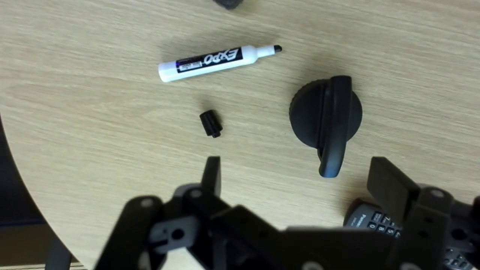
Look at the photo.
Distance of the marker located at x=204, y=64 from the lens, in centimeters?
~25.5 centimeters.
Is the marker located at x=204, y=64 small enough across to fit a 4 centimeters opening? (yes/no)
Yes.
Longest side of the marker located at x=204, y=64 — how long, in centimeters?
~11.7 centimeters.
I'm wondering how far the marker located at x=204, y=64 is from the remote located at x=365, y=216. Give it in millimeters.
~231 millimeters.
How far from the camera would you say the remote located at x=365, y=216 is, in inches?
~11.7 inches.
